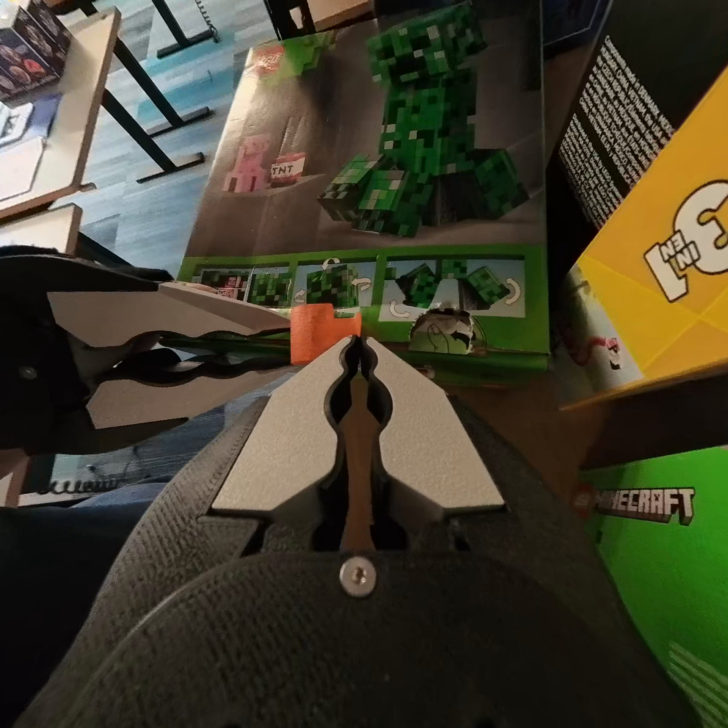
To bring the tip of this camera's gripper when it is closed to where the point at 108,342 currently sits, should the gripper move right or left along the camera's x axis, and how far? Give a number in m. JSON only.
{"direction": "left", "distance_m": 0.113}

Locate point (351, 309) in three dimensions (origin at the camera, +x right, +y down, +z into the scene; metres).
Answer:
(-0.007, -0.029, 0.164)

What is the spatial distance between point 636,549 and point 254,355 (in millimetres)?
195

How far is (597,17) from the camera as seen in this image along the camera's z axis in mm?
258

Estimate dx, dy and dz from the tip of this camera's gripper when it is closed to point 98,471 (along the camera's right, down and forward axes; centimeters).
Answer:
(-139.2, 57.6, 145.2)

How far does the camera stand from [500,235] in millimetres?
156

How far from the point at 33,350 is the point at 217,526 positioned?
0.443ft

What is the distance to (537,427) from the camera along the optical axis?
0.198 meters

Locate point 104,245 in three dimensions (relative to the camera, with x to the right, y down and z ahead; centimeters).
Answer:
(-185.7, -84.9, 218.8)

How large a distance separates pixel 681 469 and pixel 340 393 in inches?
4.66

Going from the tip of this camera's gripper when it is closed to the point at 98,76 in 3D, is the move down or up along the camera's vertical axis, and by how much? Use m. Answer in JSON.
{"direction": "up", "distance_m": 1.282}

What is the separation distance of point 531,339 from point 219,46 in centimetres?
392.5

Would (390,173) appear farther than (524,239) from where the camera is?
Yes

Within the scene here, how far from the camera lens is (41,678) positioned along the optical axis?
0.641 feet

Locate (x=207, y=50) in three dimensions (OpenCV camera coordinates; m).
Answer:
(-1.360, -2.731, 2.661)

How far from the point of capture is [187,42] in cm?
271.0

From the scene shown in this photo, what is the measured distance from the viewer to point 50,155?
1274mm

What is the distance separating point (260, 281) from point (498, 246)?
0.444 ft

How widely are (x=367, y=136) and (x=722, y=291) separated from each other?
194 mm

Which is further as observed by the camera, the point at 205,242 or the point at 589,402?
the point at 205,242

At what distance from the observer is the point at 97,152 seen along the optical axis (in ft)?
8.445

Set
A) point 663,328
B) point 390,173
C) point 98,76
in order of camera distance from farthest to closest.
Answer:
point 98,76 > point 390,173 > point 663,328

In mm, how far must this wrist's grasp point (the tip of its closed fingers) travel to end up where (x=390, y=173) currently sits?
106

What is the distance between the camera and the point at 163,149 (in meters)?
2.376

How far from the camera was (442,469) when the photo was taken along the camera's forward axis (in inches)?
2.86

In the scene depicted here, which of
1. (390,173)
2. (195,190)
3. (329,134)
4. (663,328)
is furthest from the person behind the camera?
(195,190)

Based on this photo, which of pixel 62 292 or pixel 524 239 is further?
pixel 524 239
